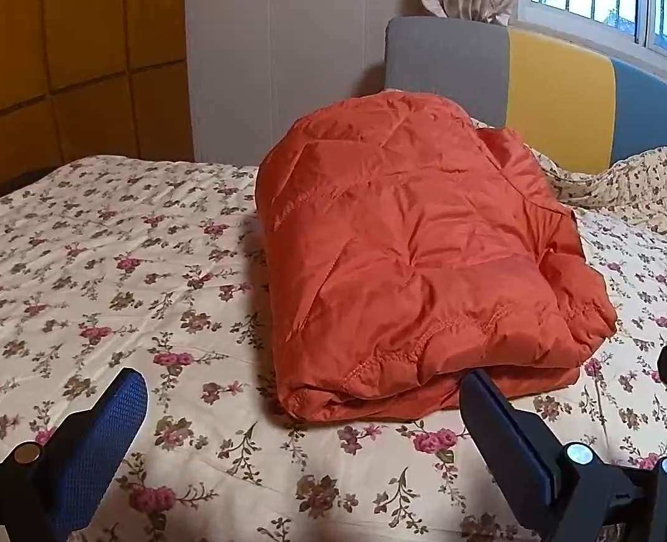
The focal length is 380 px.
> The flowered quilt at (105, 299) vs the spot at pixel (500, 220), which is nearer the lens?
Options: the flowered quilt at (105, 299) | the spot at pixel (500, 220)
the spot at pixel (500, 220)
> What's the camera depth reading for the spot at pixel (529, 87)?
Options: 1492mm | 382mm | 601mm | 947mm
947mm
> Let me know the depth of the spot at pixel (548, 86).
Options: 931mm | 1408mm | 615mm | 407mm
931mm
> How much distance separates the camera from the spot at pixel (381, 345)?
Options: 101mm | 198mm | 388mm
198mm
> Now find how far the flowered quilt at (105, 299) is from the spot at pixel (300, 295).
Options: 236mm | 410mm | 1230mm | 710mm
236mm
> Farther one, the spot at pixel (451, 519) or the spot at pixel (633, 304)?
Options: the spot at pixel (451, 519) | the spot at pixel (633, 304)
the spot at pixel (633, 304)
